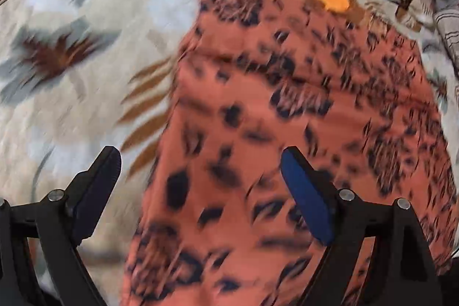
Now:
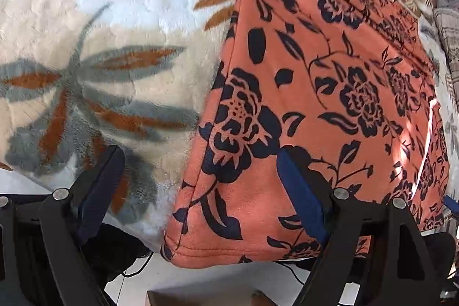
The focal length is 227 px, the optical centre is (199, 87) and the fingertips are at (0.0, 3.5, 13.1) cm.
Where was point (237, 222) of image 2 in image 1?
out of view
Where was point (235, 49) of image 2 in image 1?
[152, 201]
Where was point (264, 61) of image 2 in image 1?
[185, 206]
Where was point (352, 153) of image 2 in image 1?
[299, 268]
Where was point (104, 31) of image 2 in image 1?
[49, 180]
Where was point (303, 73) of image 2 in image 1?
[237, 205]
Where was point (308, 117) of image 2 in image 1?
[238, 251]
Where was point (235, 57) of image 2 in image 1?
[152, 210]
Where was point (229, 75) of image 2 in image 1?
[145, 229]
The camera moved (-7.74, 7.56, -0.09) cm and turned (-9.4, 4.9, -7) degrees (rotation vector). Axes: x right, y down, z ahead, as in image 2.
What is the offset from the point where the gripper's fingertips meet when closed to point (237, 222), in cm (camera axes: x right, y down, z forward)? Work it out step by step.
In image 1: out of view, so can't triangulate
Estimated depth ≈ 12.6 cm
Right of the camera ≈ 2.4 cm
Down from the camera ≈ 8.7 cm
Offset = (right, down, depth) - fingertips = (2.4, 8.7, 12.6) - (0.0, 3.5, 13.1) = (2.4, 5.2, -0.5) cm
Would the fingertips close on that exact spot? no
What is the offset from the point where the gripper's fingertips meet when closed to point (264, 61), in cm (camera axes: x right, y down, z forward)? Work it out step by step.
In image 1: (185, 206)
Lens distortion: significant, but it mostly cancels in the depth
With the camera's turn undone = (185, 206) rotated by (9.4, -4.9, 7) degrees = (156, 159)
Disparity in x = 156 - 264 = -108 px
Pixels from centre = 156 - 199 = -43 px
Depth = (focal length * move right - pixels from centre * move ahead) / disparity = (227 * (-7.74) - (-43) * (-0.09)) / (-108) = (-1756.98 - 3.87) / (-108) = -1760.85 / (-108) = 16.3 cm
Right of the camera = (x - centre x) * depth / focal length = (264 - 199) * 16.3 / 227 = 4.7 cm
Down from the camera = (y - centre y) * depth / focal length = (61 - 87) * 16.3 / 227 = -1.9 cm
Offset = (right, down, depth) - fingertips = (4.7, -1.9, 16.3) - (0.0, 3.5, 13.1) = (4.7, -5.4, 3.2) cm
Would the fingertips close on that exact spot? no
